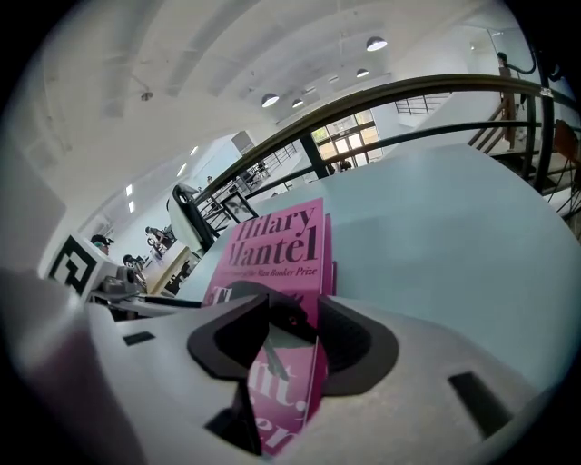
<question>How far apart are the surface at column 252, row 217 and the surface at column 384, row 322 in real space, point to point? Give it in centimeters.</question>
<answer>61.4</answer>
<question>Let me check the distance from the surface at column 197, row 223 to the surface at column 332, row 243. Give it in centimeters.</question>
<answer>92.1</answer>
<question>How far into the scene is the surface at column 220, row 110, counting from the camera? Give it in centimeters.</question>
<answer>314.6</answer>
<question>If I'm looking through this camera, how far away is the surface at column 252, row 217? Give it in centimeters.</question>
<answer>61.4</answer>
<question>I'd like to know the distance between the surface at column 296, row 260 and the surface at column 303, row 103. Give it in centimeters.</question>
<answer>724.8</answer>
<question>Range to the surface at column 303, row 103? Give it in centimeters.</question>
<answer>480.1</answer>
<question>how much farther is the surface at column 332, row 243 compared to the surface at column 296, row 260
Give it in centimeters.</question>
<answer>15.6</answer>
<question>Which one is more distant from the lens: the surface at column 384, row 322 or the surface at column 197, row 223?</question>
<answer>surface at column 197, row 223</answer>
